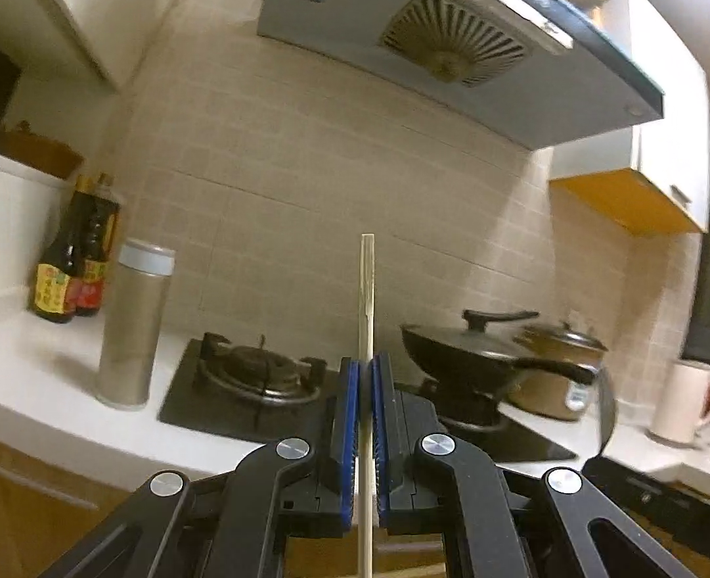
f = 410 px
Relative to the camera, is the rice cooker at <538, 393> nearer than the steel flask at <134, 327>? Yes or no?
No.
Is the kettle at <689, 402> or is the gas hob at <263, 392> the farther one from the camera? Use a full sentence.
Ranking the kettle at <689, 402> and the gas hob at <263, 392> by depth, the farther comes out as the kettle.
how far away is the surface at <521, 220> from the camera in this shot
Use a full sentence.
The camera is separated from the surface at <521, 220> by 1151 mm.
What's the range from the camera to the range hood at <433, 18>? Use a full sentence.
The range hood at <433, 18> appears at a camera distance of 705 mm.
